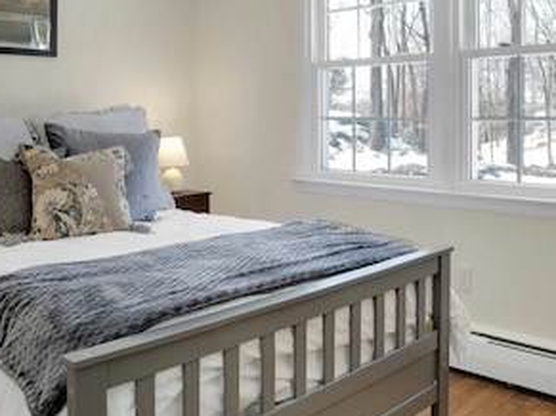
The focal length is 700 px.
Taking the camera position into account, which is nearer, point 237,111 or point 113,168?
point 113,168

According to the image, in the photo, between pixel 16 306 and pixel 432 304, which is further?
pixel 432 304

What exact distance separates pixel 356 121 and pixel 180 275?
1956mm

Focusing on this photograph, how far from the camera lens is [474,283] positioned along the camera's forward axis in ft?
10.6

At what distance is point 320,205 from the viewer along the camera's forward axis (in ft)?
12.6

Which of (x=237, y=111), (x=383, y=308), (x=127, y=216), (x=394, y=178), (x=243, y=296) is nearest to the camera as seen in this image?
(x=243, y=296)

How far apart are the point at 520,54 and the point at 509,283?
984 mm

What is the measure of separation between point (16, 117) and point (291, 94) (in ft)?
4.83

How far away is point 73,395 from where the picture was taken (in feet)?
4.58

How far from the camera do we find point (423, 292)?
8.19 ft

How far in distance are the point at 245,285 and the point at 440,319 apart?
96cm

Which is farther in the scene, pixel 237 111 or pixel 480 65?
pixel 237 111

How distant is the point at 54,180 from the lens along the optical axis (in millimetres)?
2733

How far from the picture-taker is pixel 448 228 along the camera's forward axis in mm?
3303

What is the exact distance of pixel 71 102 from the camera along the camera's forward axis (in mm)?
3826

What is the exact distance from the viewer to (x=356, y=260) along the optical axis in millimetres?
2287

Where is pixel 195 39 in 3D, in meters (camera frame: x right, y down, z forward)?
(-0.52, -1.06, 4.42)

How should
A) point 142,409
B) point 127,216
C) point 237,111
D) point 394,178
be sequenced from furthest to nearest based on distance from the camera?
point 237,111, point 394,178, point 127,216, point 142,409

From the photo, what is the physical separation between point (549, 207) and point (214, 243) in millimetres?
1420

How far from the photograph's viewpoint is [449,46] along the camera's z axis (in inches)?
127

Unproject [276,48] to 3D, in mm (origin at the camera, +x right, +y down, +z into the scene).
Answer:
(-14, -894, 3955)

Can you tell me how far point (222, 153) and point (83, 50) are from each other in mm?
1018

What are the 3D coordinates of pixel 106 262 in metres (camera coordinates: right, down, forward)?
(-0.52, 0.17, 2.11)
